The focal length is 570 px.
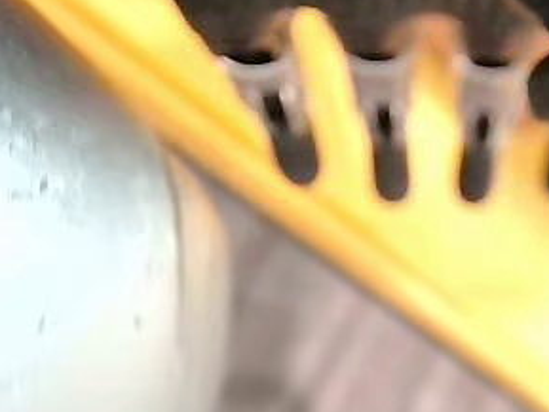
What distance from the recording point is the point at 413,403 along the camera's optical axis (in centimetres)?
58.9

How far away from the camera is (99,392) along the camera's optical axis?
74mm

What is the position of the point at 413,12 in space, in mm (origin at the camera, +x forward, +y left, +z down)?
(86, -20, -28)

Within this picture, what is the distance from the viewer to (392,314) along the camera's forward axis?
59.0 centimetres

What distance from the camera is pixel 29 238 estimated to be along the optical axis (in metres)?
0.10

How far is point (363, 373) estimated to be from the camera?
571 mm

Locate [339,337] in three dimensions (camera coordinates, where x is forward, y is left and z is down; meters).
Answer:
(0.565, -0.063, 0.129)

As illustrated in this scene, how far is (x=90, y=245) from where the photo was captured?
10.7 cm

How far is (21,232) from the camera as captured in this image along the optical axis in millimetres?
98

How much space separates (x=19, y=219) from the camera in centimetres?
9.9

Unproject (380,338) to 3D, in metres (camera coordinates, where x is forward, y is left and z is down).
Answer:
(0.583, -0.109, 0.137)

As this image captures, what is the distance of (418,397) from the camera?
593mm
